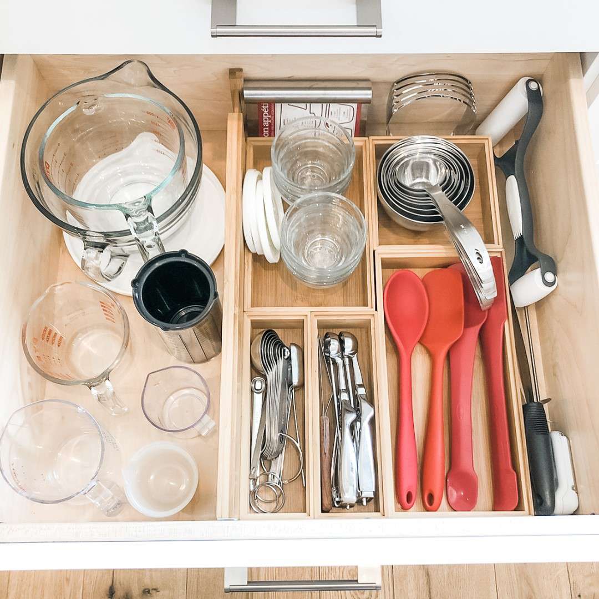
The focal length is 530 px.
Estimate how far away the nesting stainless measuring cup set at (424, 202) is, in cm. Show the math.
Edge pixels: (376, 172), (497, 291)
Real size ≈ 26.3 cm
Size in the image = √((497 - 376)² + (291 - 172)²) = 170 px
Distance = focal length × real size / size in the image = 530 × 26.3 / 170 = 82.0 cm
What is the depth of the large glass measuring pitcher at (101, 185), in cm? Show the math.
Edge pixels: (50, 97), (164, 251)
Real size ≈ 27.0 cm
Size in the image = √((164 - 50)² + (251 - 97)²) = 192 px
Distance = focal length × real size / size in the image = 530 × 27.0 / 192 = 74.5 cm
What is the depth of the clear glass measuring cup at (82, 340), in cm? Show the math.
Edge pixels: (99, 286), (99, 403)
Real size ≈ 16.8 cm
Size in the image = 403 - 286 = 117 px
Distance = focal length × real size / size in the image = 530 × 16.8 / 117 = 76.1 cm
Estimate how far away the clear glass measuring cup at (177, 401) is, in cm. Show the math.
Edge pixels: (140, 402), (211, 402)
Real size ≈ 10.2 cm
Size in the image = 211 - 140 = 71 px
Distance = focal length × real size / size in the image = 530 × 10.2 / 71 = 76.1 cm
